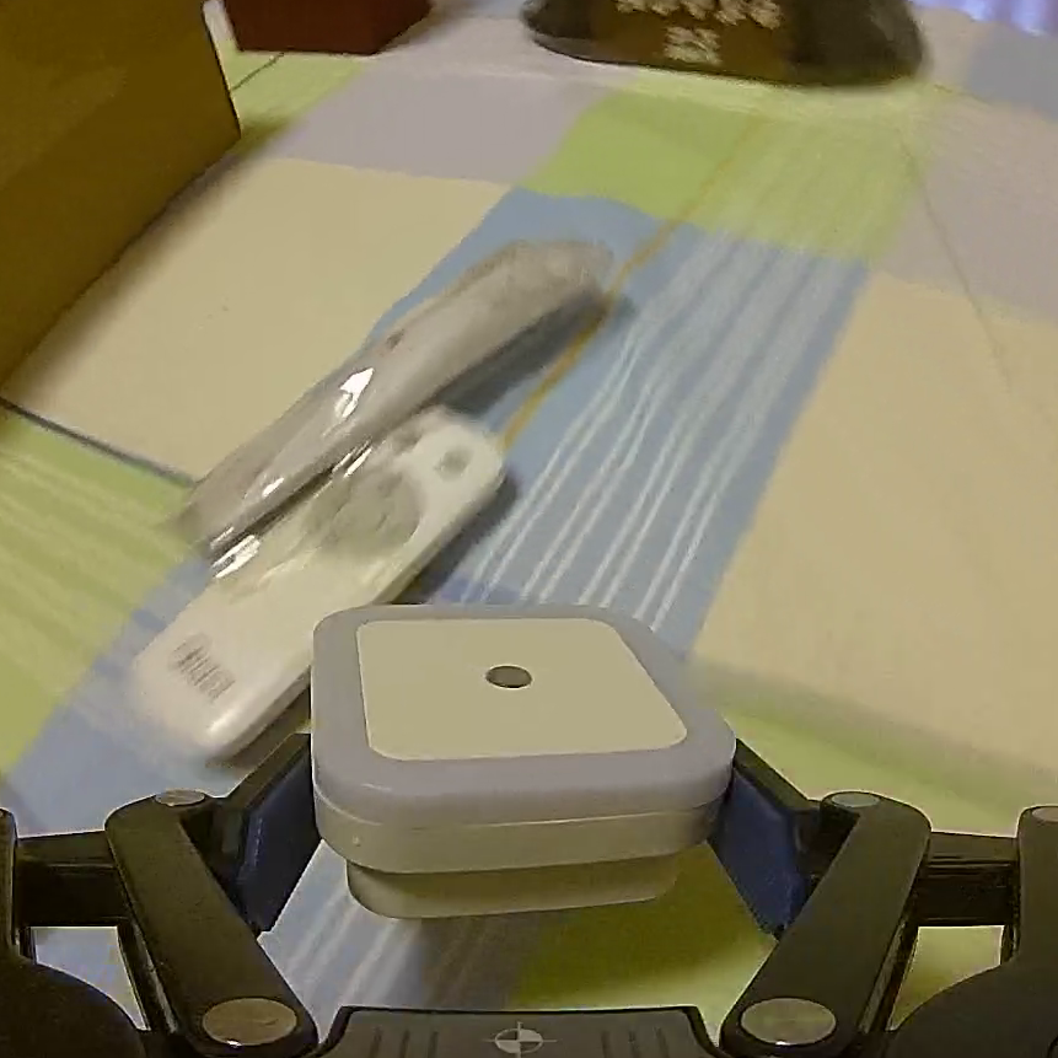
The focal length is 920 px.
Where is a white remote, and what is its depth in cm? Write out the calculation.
Location: (352, 543)
Endpoints: (163, 723), (465, 420)
Apparent size = √((465 − 163)² + (723 − 420)²) = 428 px
Actual size ≈ 11.1 cm
Depth = focal length × actual size / apparent size = 920 × 11.1 / 428 = 23.9 cm
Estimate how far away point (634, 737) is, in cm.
11.4
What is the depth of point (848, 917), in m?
0.071
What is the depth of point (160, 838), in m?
0.086
